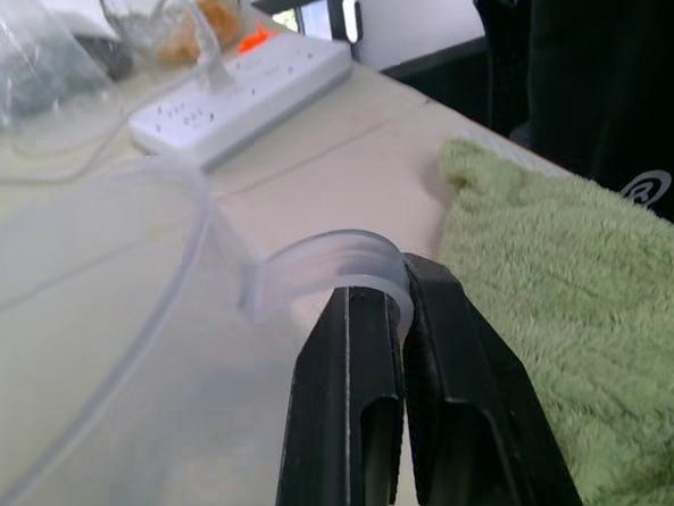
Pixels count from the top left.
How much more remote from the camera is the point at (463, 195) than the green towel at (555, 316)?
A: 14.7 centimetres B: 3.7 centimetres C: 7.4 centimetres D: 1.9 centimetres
C
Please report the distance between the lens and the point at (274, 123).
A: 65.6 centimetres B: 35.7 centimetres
B
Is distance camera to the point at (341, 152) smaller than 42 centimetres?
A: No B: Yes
B
